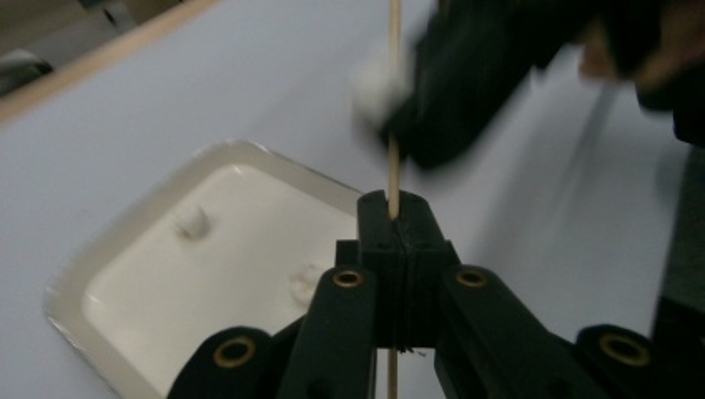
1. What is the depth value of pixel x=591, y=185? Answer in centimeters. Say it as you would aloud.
twenty-two centimetres
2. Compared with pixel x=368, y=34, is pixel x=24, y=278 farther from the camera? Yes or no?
no
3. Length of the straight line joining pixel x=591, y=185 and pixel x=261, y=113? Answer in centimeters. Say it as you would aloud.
twenty-five centimetres
